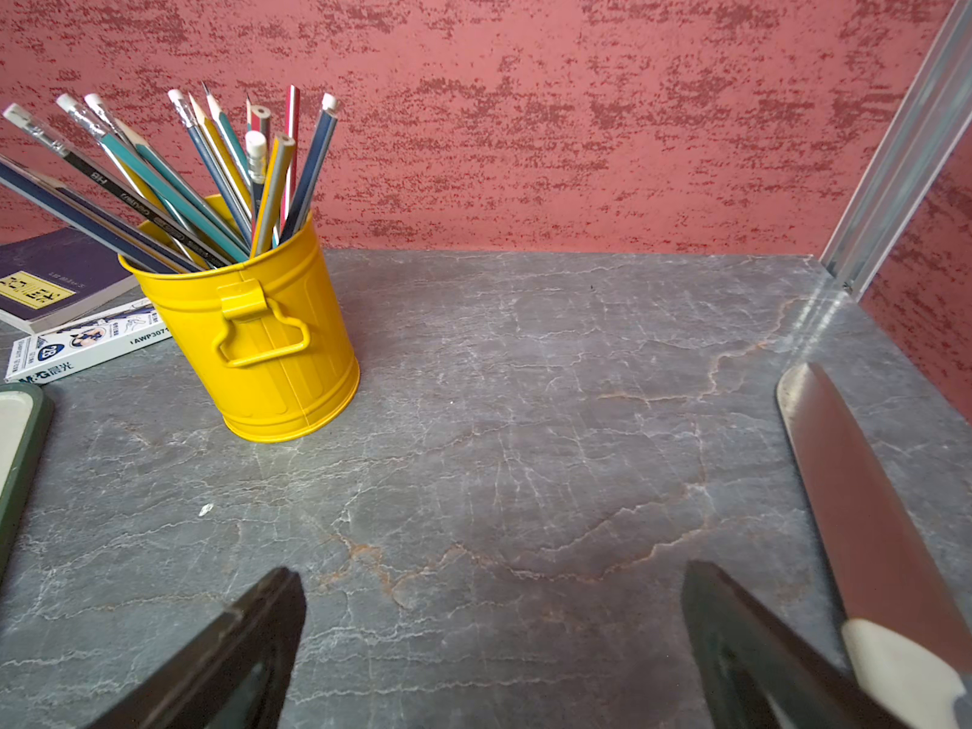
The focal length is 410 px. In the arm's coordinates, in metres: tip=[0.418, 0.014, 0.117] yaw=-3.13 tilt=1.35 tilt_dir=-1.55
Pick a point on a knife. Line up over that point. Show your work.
Knife: pixel (913, 646)
Spot straight below the gripper: (501, 721)
Offset right in the image ≈ 0.167 m
Offset up in the image ≈ 0.019 m
Image right, in the arm's axes = (cos(yaw), sin(yaw)) = (cos(-3.13), sin(-3.13)) = (-1.000, -0.012)
Image up, in the arm's axes = (-sin(yaw), cos(yaw)) = (0.012, -1.000)
Move = offset right * image right + offset up * image up = 0.167 * (-1.000, -0.012) + 0.019 * (0.012, -1.000) = (-0.167, -0.021) m
New position = tip + move = (0.418, 0.014) + (-0.167, -0.021) = (0.251, -0.007) m
Length of the move = sqrt((-0.167)^2 + (-0.021)^2) = 0.168 m
Lined up already (within 0.02 m)? 0.168 >= 0.02, so no
